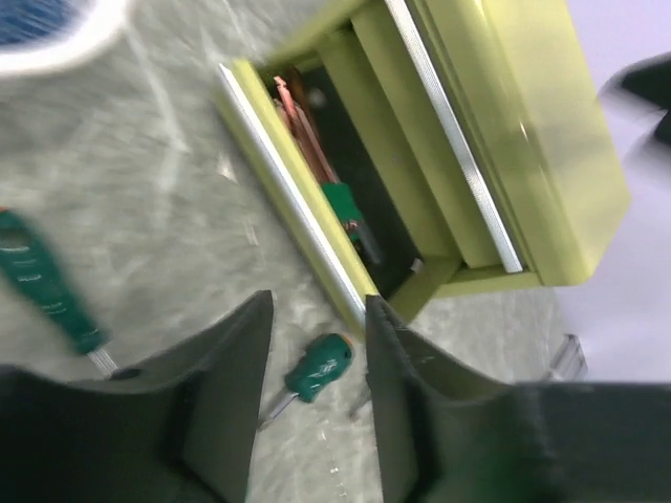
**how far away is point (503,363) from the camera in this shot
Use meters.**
0.579 meters.

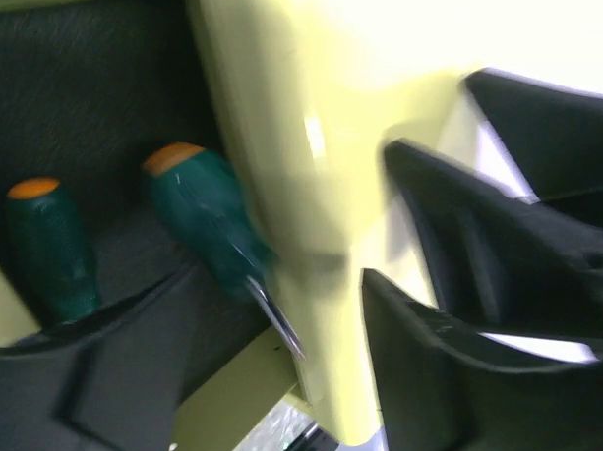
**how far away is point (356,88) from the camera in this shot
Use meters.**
0.138 meters.

